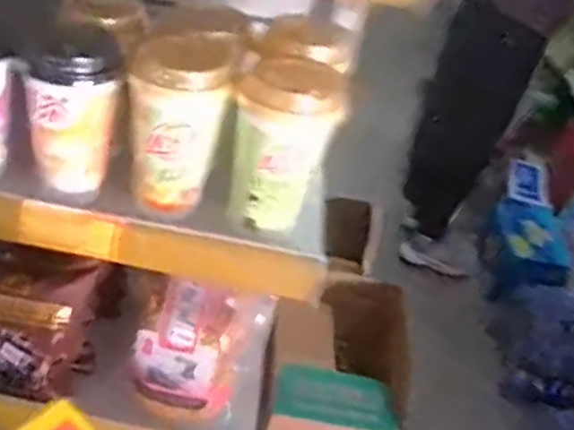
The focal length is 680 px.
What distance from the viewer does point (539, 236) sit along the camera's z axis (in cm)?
276.5

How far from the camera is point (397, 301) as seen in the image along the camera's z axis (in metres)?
1.057

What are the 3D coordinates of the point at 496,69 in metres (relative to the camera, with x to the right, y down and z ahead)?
(0.665, -0.468, 2.559)

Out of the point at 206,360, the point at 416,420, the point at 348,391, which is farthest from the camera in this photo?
the point at 416,420

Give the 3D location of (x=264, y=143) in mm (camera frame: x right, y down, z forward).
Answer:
(-20, -52, 529)

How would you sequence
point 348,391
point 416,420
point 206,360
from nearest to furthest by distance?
point 206,360
point 348,391
point 416,420

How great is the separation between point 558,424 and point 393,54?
4.629 ft

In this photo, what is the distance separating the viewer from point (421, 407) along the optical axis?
7.939 feet

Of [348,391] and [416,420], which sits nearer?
[348,391]

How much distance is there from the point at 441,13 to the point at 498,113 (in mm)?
401

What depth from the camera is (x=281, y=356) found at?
3.553ft

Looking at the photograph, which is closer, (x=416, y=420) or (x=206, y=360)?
(x=206, y=360)

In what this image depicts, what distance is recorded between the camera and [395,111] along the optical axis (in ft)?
9.090

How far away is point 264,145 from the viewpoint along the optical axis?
529 mm

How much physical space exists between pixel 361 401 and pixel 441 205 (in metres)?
1.700

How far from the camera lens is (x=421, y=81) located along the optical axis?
106.50 inches

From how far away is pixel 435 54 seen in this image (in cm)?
266.7

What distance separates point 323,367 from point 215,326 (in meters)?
0.412

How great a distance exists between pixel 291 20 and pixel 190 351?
33.8 cm

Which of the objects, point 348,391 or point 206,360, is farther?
point 348,391

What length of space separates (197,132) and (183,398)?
0.319 meters

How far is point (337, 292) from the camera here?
108.9 centimetres
